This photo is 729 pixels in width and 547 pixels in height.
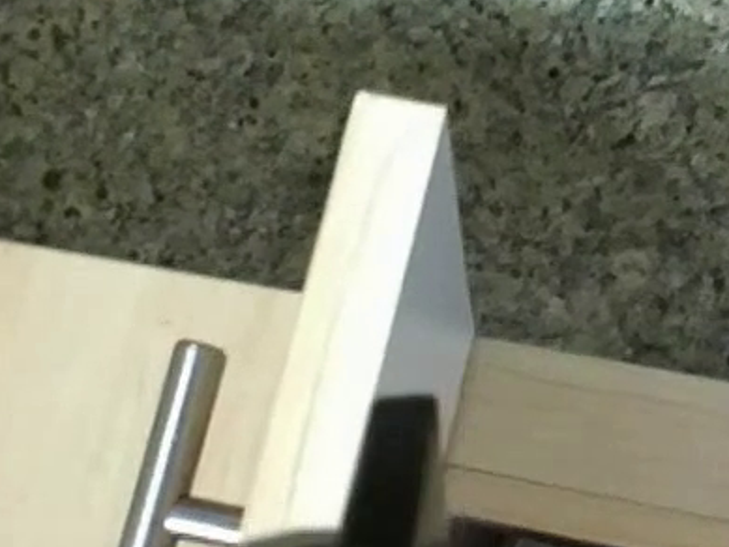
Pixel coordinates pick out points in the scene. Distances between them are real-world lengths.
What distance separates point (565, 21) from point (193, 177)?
25.2cm

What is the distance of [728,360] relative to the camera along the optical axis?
76.9 centimetres

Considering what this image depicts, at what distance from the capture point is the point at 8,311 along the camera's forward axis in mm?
553

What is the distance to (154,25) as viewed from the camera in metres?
0.924

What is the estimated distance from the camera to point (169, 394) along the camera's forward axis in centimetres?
52.2

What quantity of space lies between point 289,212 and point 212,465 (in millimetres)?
369

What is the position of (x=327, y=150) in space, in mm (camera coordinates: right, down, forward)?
(-21, -76, 869)

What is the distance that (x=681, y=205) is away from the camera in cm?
79.7

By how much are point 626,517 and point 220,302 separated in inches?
6.82

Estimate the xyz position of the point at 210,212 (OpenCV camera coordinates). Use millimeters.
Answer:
(-93, -38, 881)

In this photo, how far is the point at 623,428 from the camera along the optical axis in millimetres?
473

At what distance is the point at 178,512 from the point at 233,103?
43.3 cm

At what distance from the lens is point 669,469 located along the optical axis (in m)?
0.465

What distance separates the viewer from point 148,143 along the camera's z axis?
905 mm

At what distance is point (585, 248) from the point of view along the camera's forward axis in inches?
31.81

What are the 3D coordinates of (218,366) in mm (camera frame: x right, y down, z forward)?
(-53, 35, 522)
